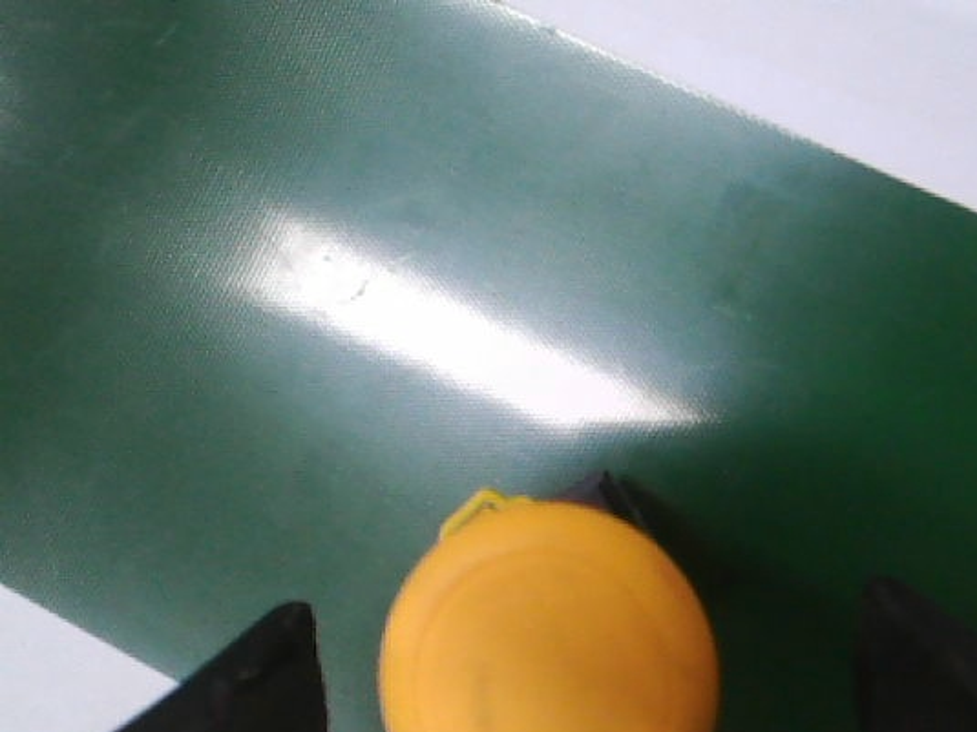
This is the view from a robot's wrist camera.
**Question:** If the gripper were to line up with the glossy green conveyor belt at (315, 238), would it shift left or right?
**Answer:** Should be left.

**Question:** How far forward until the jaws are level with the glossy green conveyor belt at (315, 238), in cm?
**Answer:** I'd say 8.1 centimetres.

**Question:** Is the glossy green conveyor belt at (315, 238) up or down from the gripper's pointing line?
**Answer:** The gripper should go up.

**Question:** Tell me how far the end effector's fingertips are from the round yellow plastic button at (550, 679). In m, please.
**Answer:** 0.023 metres, roughly.

